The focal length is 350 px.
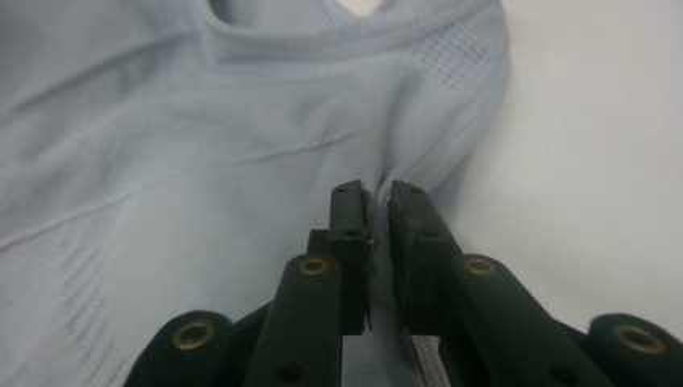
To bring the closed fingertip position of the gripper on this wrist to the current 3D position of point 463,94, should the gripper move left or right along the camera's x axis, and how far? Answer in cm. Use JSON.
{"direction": "right", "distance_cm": 3.6}

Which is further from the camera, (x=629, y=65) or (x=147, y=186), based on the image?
(x=629, y=65)

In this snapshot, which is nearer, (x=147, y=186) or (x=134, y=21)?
(x=147, y=186)

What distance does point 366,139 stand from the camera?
129mm

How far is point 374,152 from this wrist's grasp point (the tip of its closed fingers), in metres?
0.024

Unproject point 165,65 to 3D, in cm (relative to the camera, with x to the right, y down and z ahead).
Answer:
(-8.7, -6.3, 17.2)

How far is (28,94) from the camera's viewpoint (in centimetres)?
16.7

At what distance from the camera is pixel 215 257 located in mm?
120

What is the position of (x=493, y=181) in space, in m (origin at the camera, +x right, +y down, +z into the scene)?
(0.065, -0.005, 0.150)

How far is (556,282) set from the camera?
132 mm

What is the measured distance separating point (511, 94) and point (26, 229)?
224 millimetres

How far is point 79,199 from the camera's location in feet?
0.477

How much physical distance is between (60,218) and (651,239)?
0.784 ft

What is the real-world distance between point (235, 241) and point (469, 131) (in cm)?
8.9

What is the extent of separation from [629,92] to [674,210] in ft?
0.203

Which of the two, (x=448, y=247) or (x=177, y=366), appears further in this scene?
(x=448, y=247)

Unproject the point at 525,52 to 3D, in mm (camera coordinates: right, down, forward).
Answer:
(96, -73, 181)

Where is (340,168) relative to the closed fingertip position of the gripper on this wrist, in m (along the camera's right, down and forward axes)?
(-0.009, -0.016, 0.017)

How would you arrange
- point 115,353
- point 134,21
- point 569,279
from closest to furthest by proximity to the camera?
point 115,353 → point 569,279 → point 134,21

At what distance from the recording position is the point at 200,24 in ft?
0.555

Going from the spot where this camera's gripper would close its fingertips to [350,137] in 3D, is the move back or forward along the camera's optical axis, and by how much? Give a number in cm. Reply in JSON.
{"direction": "forward", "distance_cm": 2.1}

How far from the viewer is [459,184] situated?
0.144 m

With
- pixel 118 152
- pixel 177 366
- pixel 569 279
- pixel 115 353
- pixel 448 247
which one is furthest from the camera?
pixel 118 152

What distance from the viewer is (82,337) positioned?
0.370 ft

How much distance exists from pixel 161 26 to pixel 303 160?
11.1 cm

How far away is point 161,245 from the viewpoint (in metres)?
0.125

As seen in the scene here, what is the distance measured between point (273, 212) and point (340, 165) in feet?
0.099
